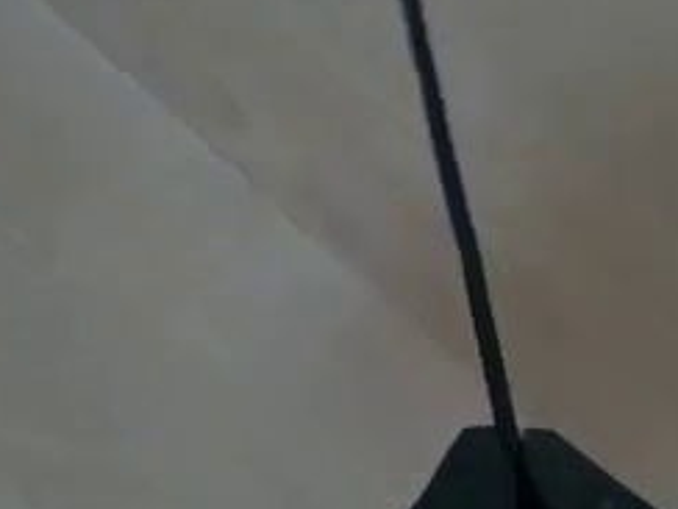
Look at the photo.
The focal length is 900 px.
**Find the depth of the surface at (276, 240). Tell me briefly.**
Around 6.7 inches.

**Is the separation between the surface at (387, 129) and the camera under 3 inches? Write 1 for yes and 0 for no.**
0

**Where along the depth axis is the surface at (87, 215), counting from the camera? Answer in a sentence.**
The depth is 7.1 inches.

